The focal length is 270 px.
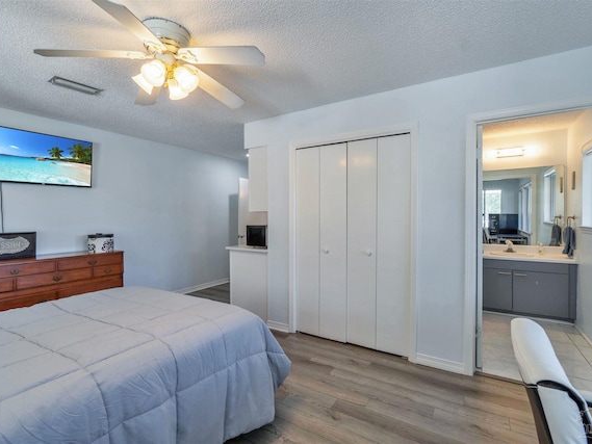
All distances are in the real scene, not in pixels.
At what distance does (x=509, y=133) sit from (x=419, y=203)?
2.45 m

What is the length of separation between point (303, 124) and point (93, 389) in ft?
9.14

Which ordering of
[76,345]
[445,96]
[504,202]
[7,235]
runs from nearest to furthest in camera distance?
[76,345] → [445,96] → [7,235] → [504,202]

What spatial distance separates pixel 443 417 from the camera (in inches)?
70.3

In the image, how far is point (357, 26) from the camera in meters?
1.67

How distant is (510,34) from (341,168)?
62.1 inches

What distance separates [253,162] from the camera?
3.46m

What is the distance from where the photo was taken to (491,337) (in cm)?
298

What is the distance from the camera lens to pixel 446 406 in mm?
1890

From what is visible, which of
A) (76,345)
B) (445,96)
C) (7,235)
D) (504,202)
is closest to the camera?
(76,345)

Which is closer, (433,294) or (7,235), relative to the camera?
(433,294)

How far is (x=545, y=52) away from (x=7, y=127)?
4.98 meters

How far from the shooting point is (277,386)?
5.94 ft

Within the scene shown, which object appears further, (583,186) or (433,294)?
(583,186)

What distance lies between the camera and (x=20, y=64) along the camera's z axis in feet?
6.99

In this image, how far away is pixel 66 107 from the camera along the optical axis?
2.99 metres

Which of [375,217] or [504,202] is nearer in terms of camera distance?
[375,217]

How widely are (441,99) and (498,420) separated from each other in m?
2.42

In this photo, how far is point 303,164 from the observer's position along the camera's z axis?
308 centimetres

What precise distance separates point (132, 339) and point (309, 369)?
1.57 m

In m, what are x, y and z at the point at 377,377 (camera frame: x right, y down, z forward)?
(0.67, 1.29, 2.24)

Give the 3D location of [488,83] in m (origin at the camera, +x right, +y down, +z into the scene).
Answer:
(1.55, -1.11, 2.16)

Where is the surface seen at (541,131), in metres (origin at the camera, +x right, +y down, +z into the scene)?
(3.28, -1.21, 3.58)
